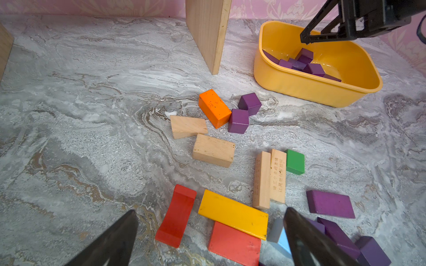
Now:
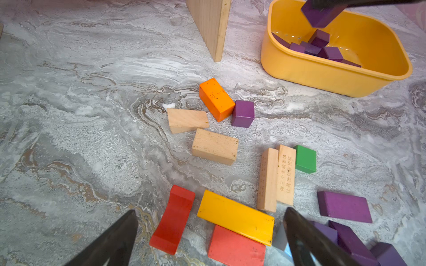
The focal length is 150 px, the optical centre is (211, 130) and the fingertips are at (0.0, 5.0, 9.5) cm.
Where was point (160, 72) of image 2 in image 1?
[162, 83]
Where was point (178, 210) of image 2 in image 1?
[181, 207]
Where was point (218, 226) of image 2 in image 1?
[218, 223]
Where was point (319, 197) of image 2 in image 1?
[308, 196]
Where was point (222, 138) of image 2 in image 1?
[220, 143]
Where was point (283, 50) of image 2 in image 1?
[272, 65]
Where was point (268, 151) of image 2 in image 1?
[261, 154]
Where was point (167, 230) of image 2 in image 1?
[171, 226]
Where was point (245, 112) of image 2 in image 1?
[240, 119]
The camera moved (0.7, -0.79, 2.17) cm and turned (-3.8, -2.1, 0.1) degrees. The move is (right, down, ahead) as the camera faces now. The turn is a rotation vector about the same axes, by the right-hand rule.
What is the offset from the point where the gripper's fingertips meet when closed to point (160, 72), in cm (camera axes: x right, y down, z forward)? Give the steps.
Match in image 1: (162, 83)
Lens distortion: small
With the camera's turn undone = (162, 83) rotated by (3.8, 2.1, -0.1) degrees = (167, 73)
Disparity in x = 167 - 160 = 7 px, too small to triangulate
Estimated depth ≈ 28.0 cm
Right of the camera ≈ -9.6 cm
Down from the camera ≈ -10.1 cm
Offset = (right, down, depth) - fingertips = (-9.6, -10.1, 28.0) - (0.0, 5.0, 9.5) = (-9.6, -15.1, 18.5) cm
Between the fingers? no
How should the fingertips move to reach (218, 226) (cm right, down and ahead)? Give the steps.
Match in image 1: (218, 223)
Lens distortion: small
With the camera's turn undone = (218, 223) rotated by (3.8, 2.1, -0.1) degrees = (223, 210)
Disparity in y = 210 - 226 = -16 px
Pixels from centre = 210 - 130 = 80 px
Depth = (focal length · move down - pixels from centre · move ahead) / disparity = (150 · (-0.79) - 80 · 2.17) / (-16) = (-118.5 - 173.6) / (-16) = -292.1 / (-16) = 18.3 cm
Right of the camera ≈ 0.9 cm
Down from the camera ≈ 11.1 cm
Offset = (right, down, depth) - fingertips = (0.9, 11.1, 18.3) - (0.0, 5.0, 9.5) = (0.9, 6.1, 8.8) cm
Between the fingers? no
